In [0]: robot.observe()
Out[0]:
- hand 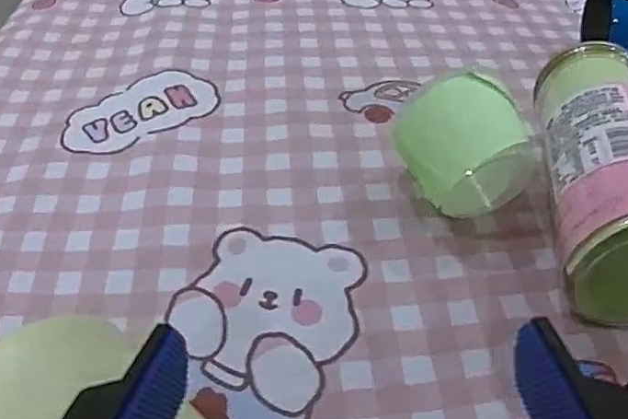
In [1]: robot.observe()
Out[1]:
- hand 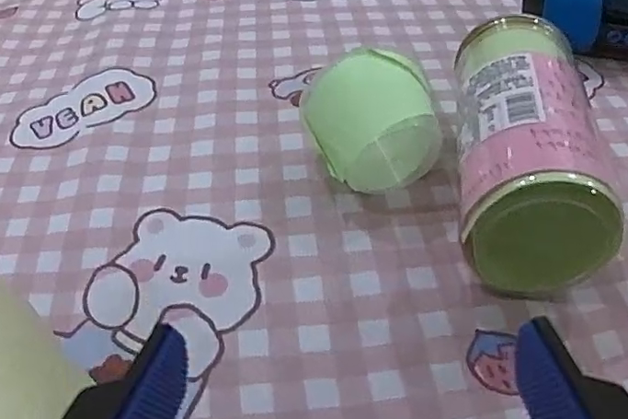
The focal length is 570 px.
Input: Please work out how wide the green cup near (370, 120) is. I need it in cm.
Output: 6.0 centimetres.
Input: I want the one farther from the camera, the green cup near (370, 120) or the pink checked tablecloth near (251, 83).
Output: The pink checked tablecloth.
